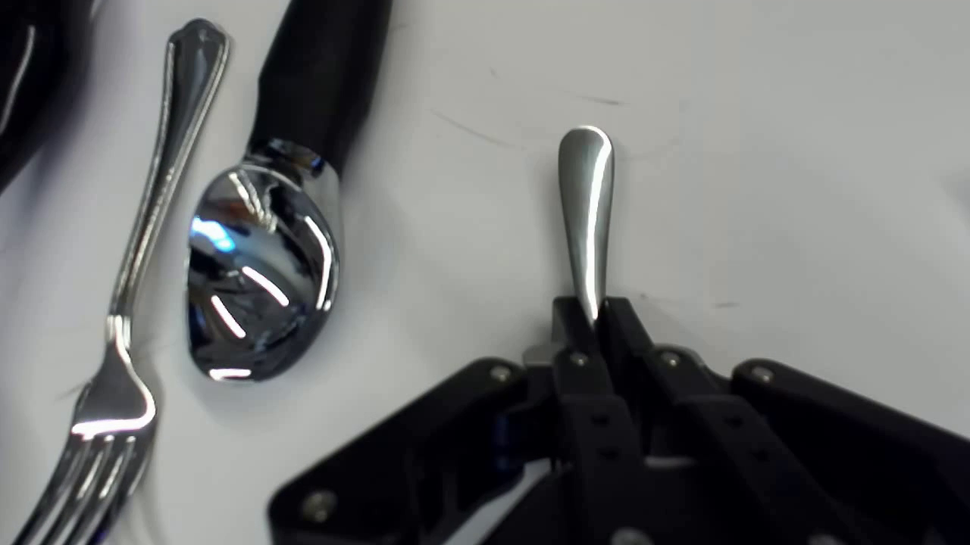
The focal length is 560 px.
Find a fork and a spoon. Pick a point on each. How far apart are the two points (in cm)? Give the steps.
Fork: at (99, 470), depth ~ 16.4 cm
Spoon: at (584, 146), depth ~ 17.4 cm
Gap in the image plane ~ 17.4 cm
Depth gap = 17.4 - 16.4 = 1.0 cm
Total distance = sqrt(gap in the image plane**2 + depth gap**2) = sqrt(17.4**2 + 1.0**2) = 17.4 cm
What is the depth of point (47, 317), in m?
0.177
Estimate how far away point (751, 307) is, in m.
0.183
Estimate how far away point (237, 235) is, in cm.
15.4
